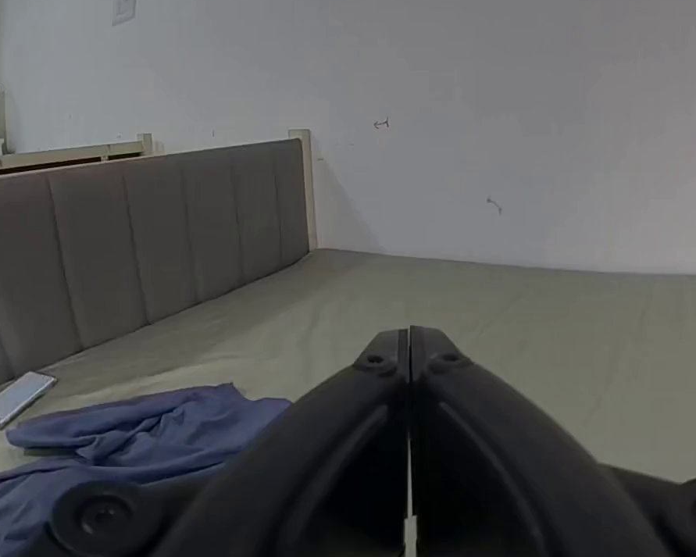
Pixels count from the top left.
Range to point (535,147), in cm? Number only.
101.7
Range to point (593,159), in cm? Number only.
95.2
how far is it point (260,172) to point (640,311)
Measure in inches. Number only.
39.2
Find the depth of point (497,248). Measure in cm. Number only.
116.7
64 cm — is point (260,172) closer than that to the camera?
no
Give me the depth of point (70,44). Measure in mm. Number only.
2016
